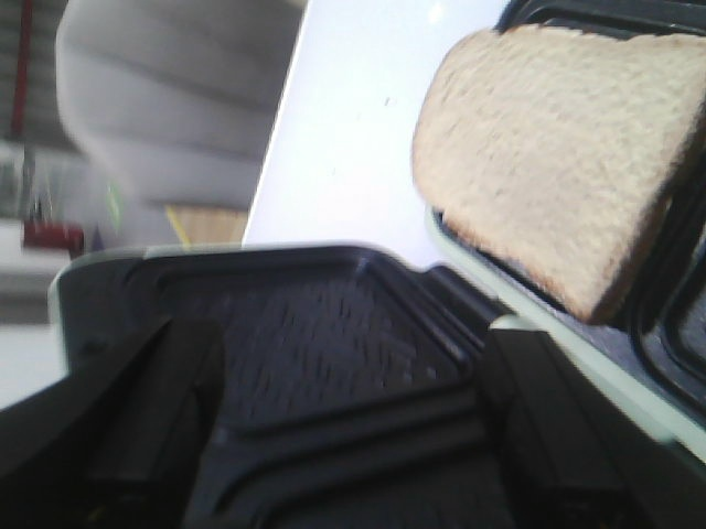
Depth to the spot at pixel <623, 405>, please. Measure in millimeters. Around 211 millimeters.
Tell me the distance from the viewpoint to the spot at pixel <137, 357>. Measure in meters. 0.093 meters or so.
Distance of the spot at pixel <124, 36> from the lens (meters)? About 1.033 meters from the camera.
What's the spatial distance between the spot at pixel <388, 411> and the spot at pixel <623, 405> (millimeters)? It's about 95 millimeters.
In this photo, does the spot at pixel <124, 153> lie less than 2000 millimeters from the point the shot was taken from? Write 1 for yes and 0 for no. 1
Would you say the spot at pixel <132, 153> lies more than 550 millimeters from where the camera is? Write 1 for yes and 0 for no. 1
